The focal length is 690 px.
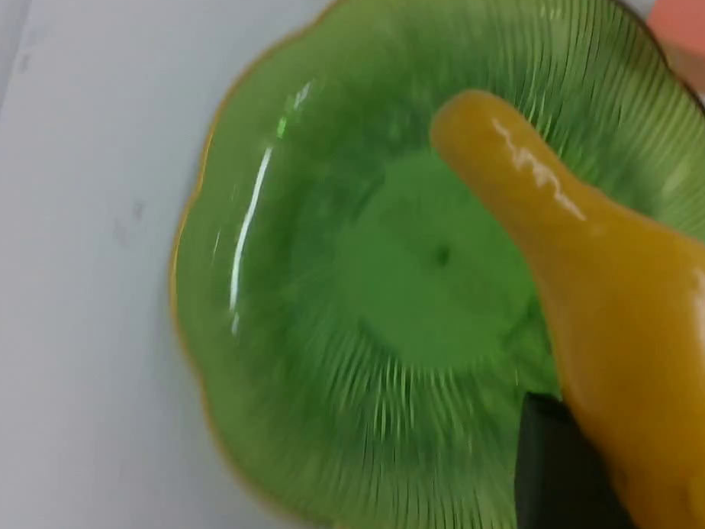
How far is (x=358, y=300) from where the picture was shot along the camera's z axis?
1.116 feet

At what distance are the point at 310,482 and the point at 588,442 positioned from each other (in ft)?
0.732

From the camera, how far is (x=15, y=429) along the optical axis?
1.363 ft

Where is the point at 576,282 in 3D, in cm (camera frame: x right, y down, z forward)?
(3.0, 0.2, 9.2)

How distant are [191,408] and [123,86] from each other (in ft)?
0.690

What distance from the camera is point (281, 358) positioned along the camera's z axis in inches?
13.27

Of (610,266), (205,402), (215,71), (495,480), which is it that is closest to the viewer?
(610,266)

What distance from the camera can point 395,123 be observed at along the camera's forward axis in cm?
35.2

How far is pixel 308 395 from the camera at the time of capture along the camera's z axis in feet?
1.082

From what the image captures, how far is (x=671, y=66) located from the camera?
272mm

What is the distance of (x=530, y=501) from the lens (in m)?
0.082

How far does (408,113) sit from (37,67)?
281mm

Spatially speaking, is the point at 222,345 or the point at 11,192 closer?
the point at 222,345

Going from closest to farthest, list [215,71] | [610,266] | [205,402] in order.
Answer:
[610,266] → [205,402] → [215,71]

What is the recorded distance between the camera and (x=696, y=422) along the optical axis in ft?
0.271

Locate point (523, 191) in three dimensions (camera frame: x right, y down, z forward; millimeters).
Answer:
(24, -10, 96)

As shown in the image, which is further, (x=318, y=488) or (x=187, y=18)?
(x=187, y=18)

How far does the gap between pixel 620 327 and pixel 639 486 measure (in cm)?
2.1

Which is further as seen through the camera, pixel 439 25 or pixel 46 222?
pixel 46 222

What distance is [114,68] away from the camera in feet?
1.476

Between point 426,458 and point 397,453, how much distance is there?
0.014 metres

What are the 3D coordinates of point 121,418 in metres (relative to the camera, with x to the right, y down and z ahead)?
(-0.126, 0.084, 0.385)

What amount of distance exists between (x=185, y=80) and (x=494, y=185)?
361 mm
